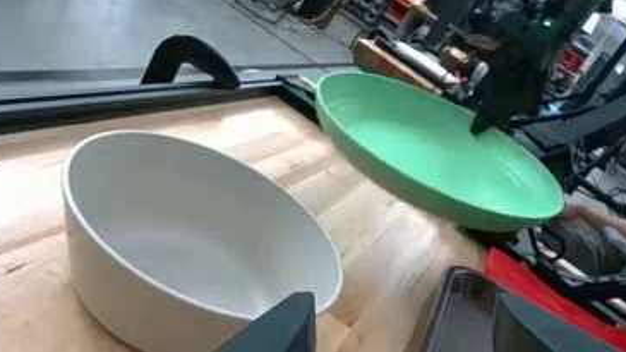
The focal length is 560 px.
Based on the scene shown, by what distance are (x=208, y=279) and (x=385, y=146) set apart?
229mm

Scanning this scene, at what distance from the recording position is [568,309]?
2.148ft

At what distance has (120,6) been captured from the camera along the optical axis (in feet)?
13.01

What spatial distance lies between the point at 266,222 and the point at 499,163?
29.8 centimetres

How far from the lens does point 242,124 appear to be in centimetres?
66.0

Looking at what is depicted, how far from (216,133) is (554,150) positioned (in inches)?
16.21

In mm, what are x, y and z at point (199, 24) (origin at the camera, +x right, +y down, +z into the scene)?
(-854, -1147, 4473)

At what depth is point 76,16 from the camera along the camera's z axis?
3.42 metres

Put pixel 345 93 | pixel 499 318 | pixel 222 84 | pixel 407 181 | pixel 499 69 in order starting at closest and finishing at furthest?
1. pixel 499 318
2. pixel 407 181
3. pixel 345 93
4. pixel 499 69
5. pixel 222 84

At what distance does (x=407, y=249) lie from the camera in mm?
594

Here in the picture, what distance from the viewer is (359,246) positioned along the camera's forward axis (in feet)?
1.78

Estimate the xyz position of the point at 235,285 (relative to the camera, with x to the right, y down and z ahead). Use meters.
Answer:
(-0.053, 0.077, 0.386)

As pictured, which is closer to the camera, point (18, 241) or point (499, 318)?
point (499, 318)

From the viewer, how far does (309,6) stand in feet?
17.10

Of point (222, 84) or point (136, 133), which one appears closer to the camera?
point (136, 133)

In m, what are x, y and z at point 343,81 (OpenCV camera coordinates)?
(0.031, -0.089, 0.541)

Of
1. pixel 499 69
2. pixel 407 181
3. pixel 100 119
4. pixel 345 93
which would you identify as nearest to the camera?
pixel 407 181

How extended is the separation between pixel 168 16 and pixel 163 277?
4235 millimetres

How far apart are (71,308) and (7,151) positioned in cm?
14.5

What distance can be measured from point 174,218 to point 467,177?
289 millimetres

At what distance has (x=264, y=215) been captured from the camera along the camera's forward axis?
1.314ft

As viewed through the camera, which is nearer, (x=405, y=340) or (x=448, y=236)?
(x=405, y=340)

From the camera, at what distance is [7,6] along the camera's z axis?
3.06 m
